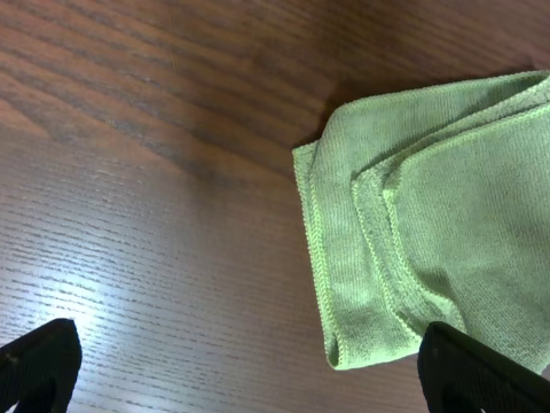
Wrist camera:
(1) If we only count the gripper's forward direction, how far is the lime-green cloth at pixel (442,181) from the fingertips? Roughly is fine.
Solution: roughly 13 centimeters
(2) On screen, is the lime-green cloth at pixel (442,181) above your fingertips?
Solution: yes
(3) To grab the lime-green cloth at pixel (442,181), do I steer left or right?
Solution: right
